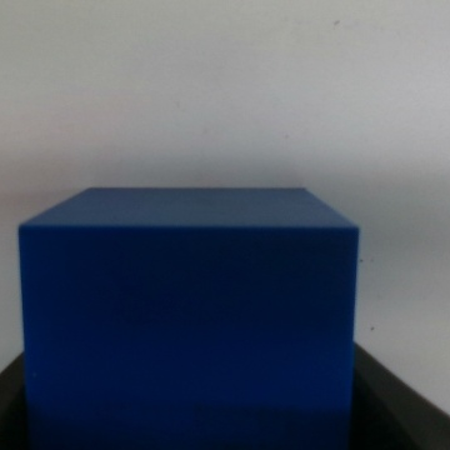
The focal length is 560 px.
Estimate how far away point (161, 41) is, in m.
0.129
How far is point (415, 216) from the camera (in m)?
0.132
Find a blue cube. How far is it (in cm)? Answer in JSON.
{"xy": [189, 313], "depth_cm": 9.0}
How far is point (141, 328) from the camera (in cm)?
9.1
